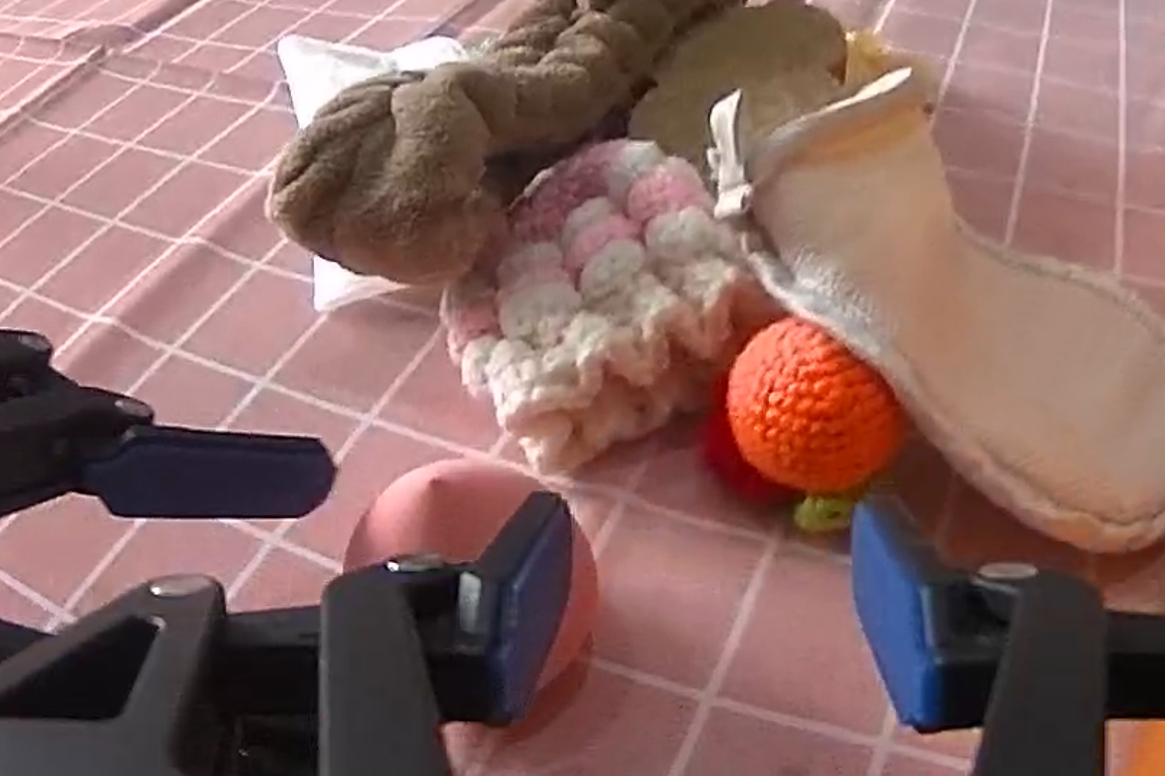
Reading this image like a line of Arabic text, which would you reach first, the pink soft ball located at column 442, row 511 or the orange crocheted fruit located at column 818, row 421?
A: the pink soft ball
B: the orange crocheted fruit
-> B
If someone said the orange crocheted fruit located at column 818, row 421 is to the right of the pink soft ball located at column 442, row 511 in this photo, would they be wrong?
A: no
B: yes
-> A
